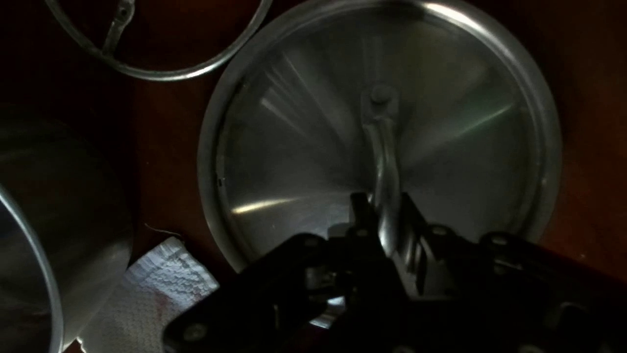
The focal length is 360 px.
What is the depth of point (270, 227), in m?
0.204
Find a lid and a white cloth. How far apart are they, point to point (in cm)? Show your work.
Lid: pixel (286, 162), depth ≈ 19.5 cm
White cloth: pixel (168, 281), depth ≈ 22.5 cm
Difference across the image ≈ 10.5 cm
Depth difference = 22.5 - 19.5 = 3.0 cm
Total distance = √(difference across the image² + depth difference²) = √(10.5² + 3.0²) = 10.9 cm
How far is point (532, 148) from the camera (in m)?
0.184
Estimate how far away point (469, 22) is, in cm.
16.9
